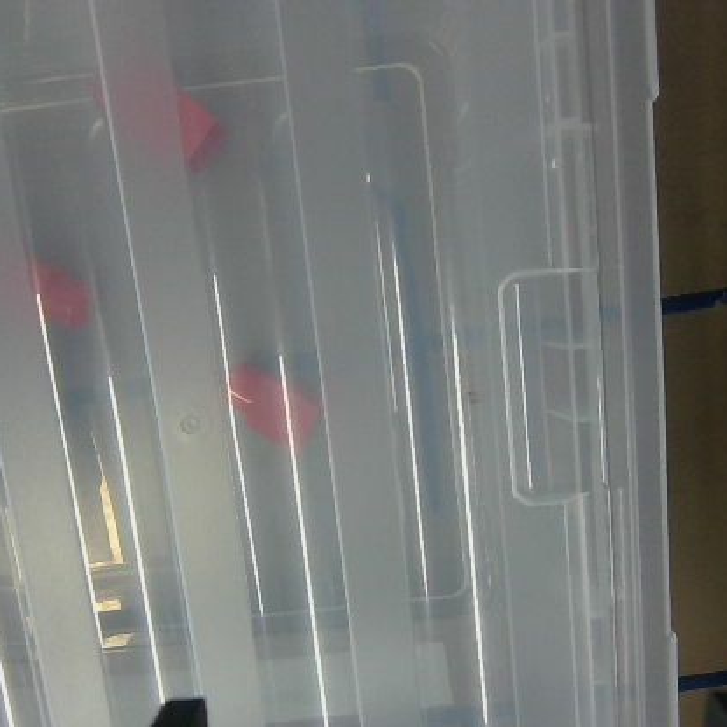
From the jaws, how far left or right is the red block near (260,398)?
Looks like 8 centimetres left.

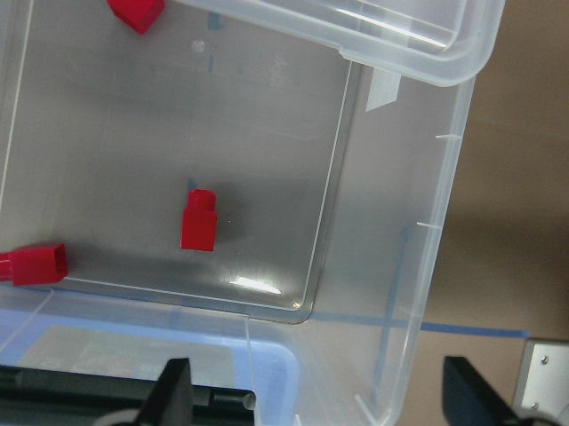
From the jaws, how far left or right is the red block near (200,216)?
Looks like 9 centimetres left.

